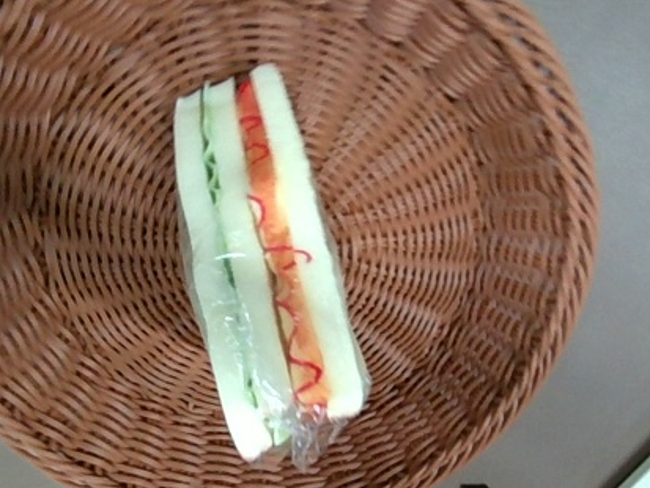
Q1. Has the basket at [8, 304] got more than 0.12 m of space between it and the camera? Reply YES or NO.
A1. YES

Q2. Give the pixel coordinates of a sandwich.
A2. [263, 265]

